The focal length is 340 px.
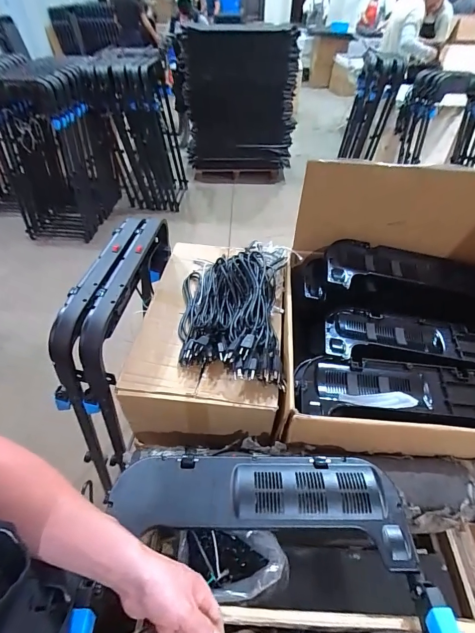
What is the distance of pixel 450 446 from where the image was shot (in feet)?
2.157

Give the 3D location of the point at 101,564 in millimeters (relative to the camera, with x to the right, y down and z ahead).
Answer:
(-162, 295, 404)

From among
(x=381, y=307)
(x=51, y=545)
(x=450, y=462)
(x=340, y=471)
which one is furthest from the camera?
(x=381, y=307)

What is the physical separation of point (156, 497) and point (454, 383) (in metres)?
0.659

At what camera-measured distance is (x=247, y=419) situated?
0.697 meters

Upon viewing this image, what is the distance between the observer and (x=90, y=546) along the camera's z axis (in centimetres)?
40.4

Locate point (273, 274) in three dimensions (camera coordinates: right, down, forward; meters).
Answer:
(0.093, -0.110, 0.882)

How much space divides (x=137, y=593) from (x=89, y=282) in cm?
54.7

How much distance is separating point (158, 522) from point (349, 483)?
1.053 feet

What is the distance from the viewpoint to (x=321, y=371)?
0.749 meters

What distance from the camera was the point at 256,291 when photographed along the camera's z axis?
0.792 meters

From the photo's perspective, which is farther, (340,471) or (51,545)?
(340,471)

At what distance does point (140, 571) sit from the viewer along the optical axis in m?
0.406

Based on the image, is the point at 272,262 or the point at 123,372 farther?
the point at 272,262

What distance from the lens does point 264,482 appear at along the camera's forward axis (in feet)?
1.908

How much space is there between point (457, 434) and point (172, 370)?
1.875ft

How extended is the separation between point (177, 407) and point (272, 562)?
0.317 meters

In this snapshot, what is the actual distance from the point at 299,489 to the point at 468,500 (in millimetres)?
320

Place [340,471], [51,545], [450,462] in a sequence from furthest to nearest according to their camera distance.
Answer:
[450,462]
[340,471]
[51,545]

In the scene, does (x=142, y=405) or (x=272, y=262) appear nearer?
(x=142, y=405)

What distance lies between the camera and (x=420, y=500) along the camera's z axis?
607mm

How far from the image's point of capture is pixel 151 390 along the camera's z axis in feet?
2.293

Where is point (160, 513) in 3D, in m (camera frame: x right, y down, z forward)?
(-0.123, 0.315, 0.540)
